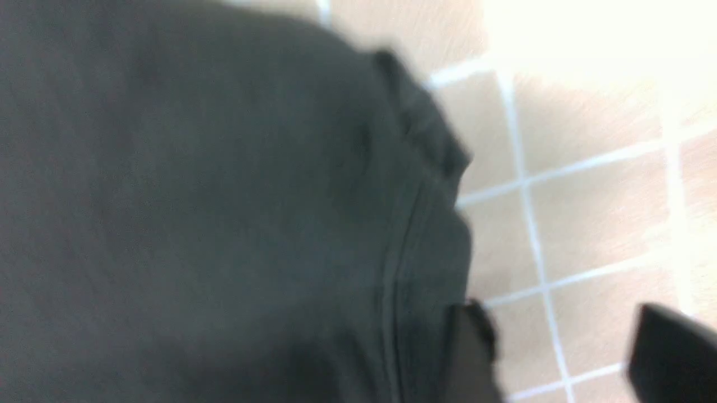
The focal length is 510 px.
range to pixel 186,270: 17.1 cm.
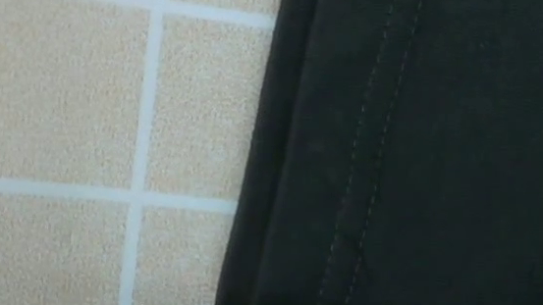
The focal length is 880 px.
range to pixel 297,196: 18.4 cm.
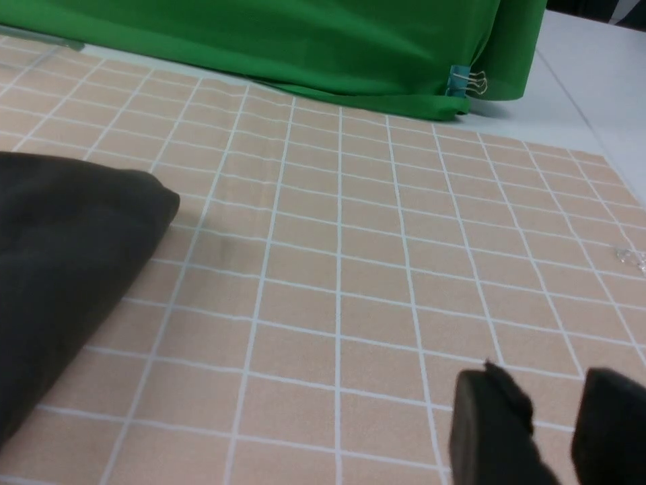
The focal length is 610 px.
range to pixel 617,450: 9.2 cm.
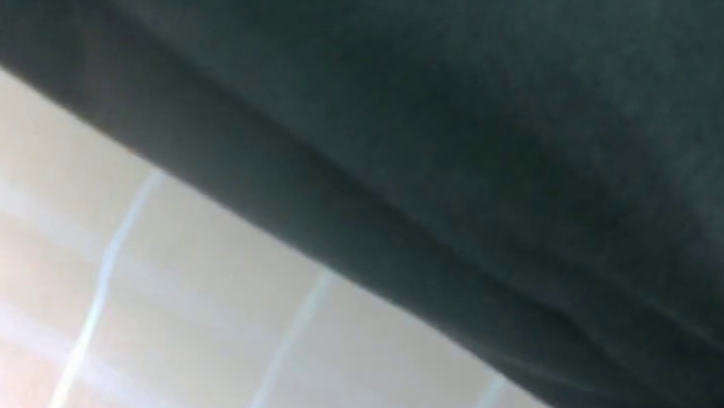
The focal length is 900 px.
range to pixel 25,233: 23.9 cm.
